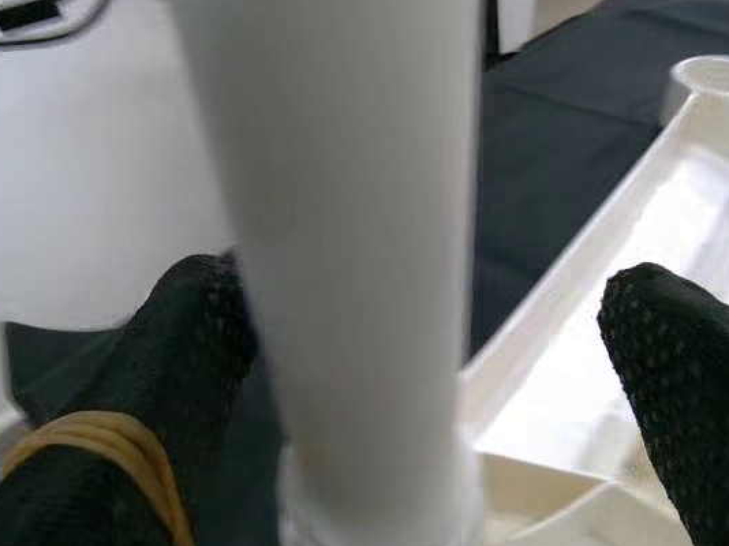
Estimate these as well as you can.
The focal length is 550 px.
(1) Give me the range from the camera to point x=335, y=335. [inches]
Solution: approximately 3.0 in
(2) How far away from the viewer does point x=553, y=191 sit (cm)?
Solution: approximately 34.2 cm
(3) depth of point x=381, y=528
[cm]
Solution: approximately 9.7 cm
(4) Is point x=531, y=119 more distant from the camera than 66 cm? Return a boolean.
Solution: false
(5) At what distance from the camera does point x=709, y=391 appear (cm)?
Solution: approximately 7.1 cm
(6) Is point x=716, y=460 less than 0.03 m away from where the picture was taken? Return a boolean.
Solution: false
